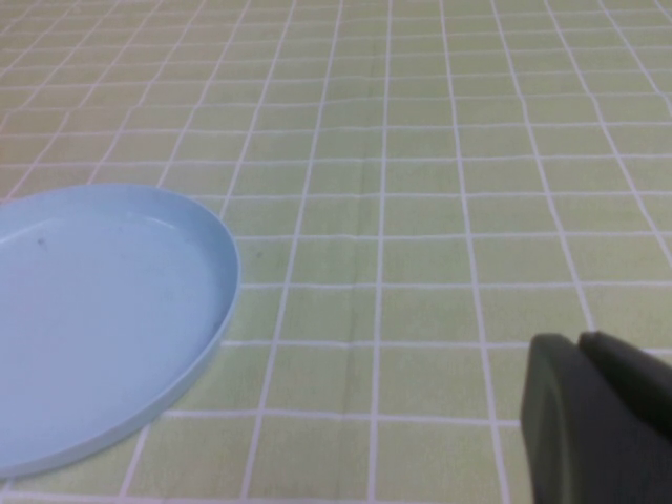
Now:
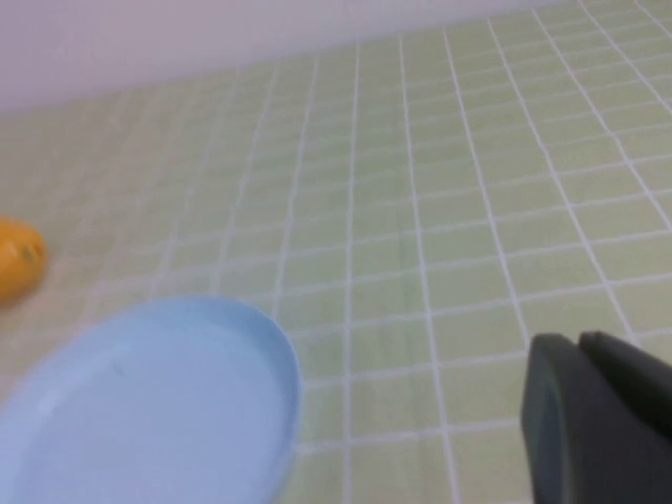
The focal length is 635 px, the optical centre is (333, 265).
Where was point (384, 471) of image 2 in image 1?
[311, 378]
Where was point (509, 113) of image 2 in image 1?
[492, 61]
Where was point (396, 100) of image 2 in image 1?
[380, 31]
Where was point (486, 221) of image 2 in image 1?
[453, 158]
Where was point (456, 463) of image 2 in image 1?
[385, 378]
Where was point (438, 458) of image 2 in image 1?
[368, 372]
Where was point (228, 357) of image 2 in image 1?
[165, 251]
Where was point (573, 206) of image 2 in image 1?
[542, 156]
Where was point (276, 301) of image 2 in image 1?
[225, 205]
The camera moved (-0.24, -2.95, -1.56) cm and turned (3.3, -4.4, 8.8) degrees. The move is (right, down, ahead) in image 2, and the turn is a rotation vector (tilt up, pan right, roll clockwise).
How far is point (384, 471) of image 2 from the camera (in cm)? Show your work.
Same point in image 1: (311, 378)
Lens distortion: small
With the camera's turn undone = (311, 378) rotated by (-3.3, 4.4, -8.8) degrees = (380, 415)
Disparity in y = 415 − 471 = -56 px
Pixels from centre = 415 − 265 = 150 px
Depth = (focal length × move down − pixels from centre × move ahead) ÷ disparity = (635 × (-2.95) − 150 × (-1.56)) ÷ (-56) = (-1873.25 − (-234)) ÷ (-56) = -1639.25 ÷ (-56) = 29.3 cm
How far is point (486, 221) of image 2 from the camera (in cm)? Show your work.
Same point in image 1: (453, 158)
Lens distortion: small
With the camera's turn undone = (453, 158) rotated by (-3.3, 4.4, -8.8) degrees = (488, 173)
Disparity in y = 173 − 221 = -48 px
Pixels from centre = 173 − 265 = -92 px
Depth = (focal length × move down − pixels from centre × move ahead) ÷ disparity = (635 × (-2.95) − (-92) × (-1.56)) ÷ (-48) = (-1873.25 − 143.52) ÷ (-48) = -2016.77 ÷ (-48) = 42.0 cm
